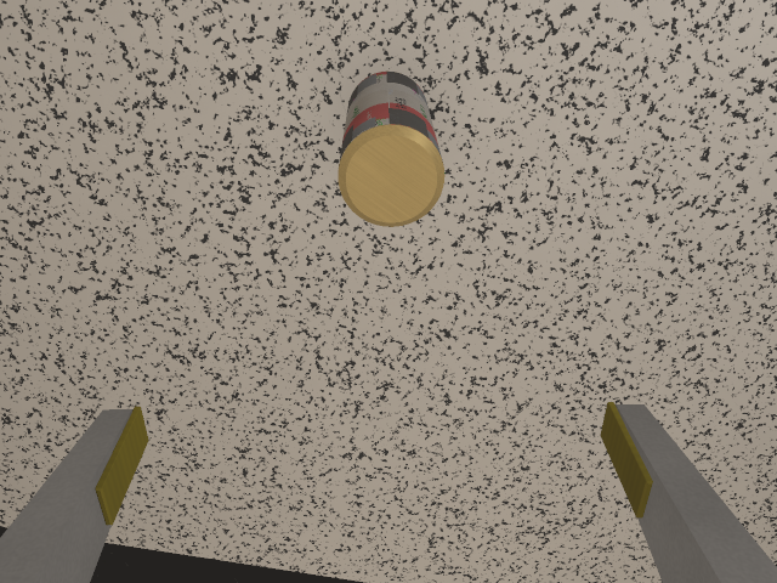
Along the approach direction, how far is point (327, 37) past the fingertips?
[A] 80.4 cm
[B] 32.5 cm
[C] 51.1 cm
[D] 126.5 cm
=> [B] 32.5 cm
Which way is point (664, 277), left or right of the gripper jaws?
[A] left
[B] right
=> [B] right
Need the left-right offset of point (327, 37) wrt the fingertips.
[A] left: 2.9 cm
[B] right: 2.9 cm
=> [A] left: 2.9 cm
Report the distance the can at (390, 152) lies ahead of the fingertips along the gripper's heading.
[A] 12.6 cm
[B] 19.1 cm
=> [B] 19.1 cm
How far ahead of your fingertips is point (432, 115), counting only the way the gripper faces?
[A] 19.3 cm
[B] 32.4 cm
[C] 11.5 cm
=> [B] 32.4 cm
